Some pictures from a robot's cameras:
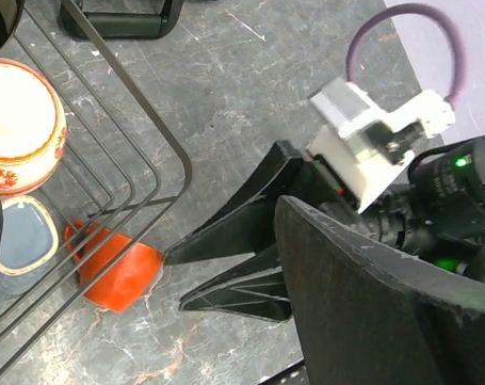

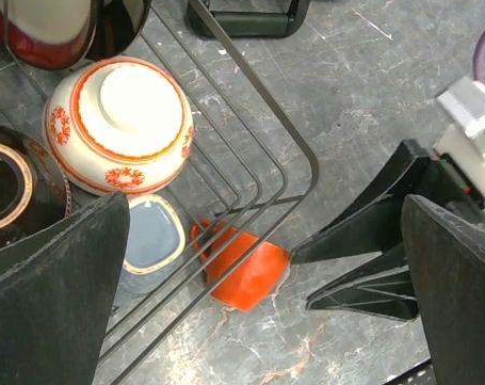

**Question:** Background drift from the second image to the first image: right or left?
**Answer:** left

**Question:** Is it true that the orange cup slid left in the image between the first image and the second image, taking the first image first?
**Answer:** no

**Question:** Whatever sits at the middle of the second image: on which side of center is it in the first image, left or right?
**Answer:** left

